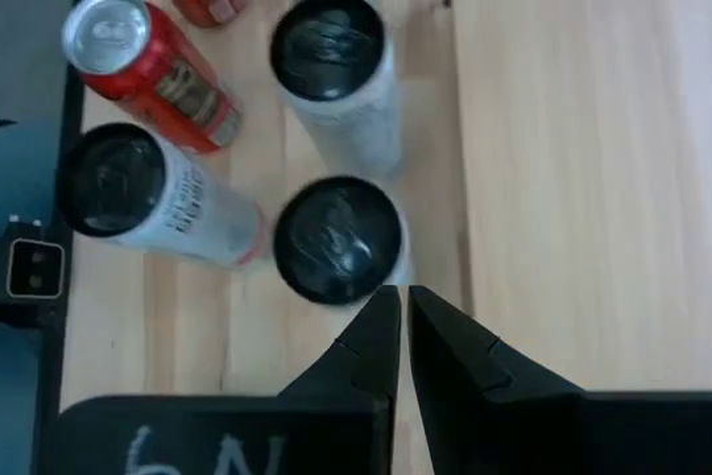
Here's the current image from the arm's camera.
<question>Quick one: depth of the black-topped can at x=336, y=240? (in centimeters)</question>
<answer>17.4cm</answer>
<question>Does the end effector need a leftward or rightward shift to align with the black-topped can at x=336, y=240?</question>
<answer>left</answer>
